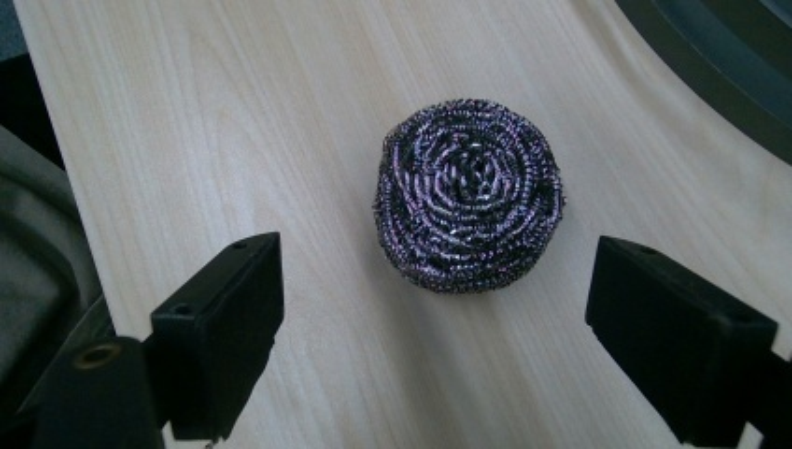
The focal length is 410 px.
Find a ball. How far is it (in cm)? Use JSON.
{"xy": [469, 206], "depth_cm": 11.5}
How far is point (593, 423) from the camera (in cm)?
14.0
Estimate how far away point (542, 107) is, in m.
0.16
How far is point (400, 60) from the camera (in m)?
0.17
